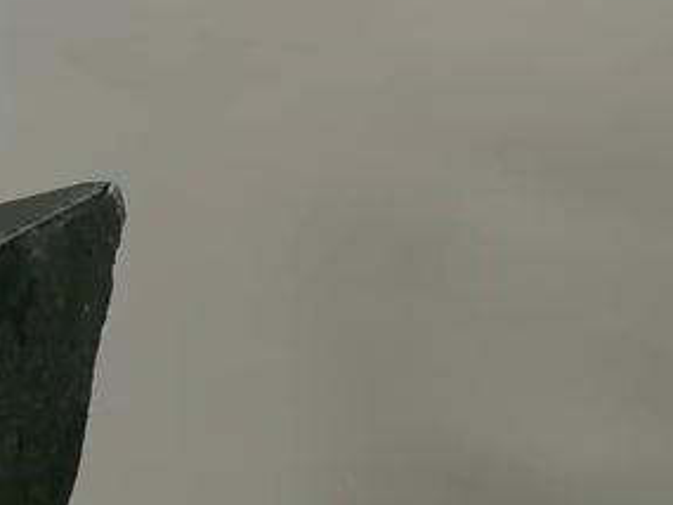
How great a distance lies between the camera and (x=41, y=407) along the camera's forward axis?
0.08m

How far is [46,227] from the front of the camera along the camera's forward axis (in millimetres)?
83

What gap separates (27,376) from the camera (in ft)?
0.25

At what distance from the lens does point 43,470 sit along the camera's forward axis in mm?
79

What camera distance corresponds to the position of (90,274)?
3.72 inches
